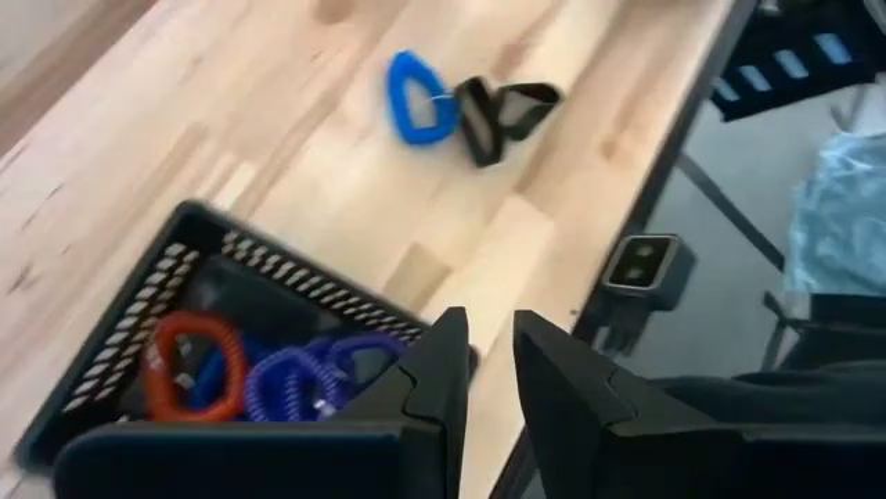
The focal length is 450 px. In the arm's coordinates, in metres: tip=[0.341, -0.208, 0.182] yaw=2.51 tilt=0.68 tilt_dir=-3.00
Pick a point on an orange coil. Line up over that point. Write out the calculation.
Orange coil: pixel (183, 323)
Spot straight below the gripper: (318, 315)
Error right in the picture: about -0.065 m
Error up in the picture: about -0.002 m
Picture right, in the arm's axes = (cos(yaw), sin(yaw)) = (cos(2.51), sin(2.51)) = (-0.807, 0.590)
Picture up, in the arm's axes = (-sin(yaw), cos(yaw)) = (-0.590, -0.807)
Move = error right * picture right + error up * picture up = -0.065 * (-0.807, 0.590) + (-0.002) * (-0.590, -0.807) = (0.054, -0.037) m
Target = tip + move = (0.341, -0.208) + (0.054, -0.037) = (0.395, -0.245) m
Length of the move = sqrt(0.054^2 + (-0.037)^2) = 0.065 m
Already lined up (within 0.02 m)? 0.065 >= 0.02, so no
